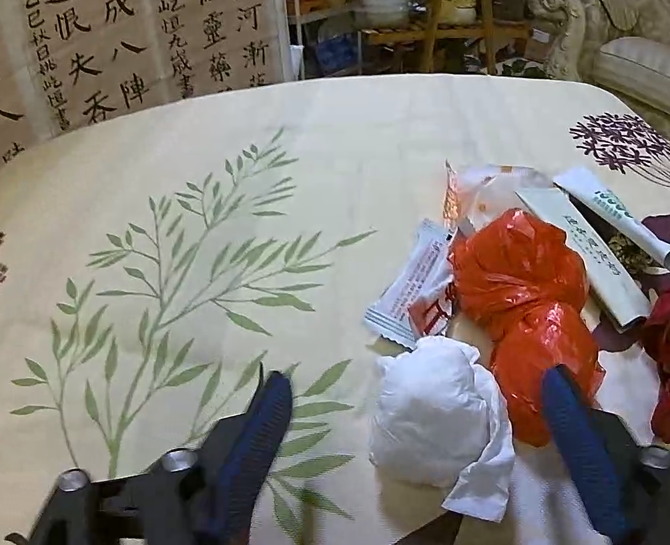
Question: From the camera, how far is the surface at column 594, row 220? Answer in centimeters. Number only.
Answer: 18.3

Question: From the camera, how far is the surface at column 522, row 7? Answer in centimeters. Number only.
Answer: 102.8

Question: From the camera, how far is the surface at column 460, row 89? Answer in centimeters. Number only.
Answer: 33.6

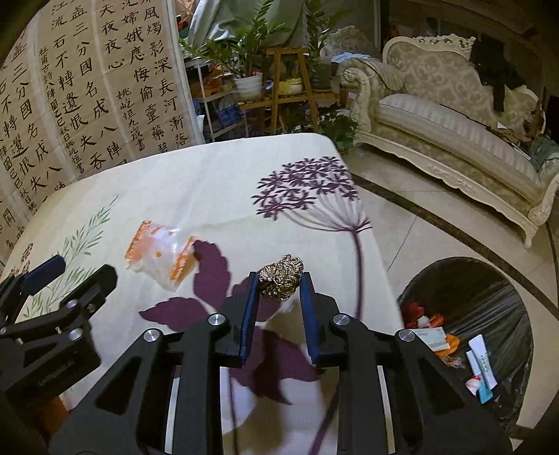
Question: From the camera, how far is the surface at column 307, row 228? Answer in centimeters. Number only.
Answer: 18.2

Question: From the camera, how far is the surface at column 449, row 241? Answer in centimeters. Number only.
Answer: 87.7

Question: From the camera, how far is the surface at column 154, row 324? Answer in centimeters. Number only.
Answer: 13.0

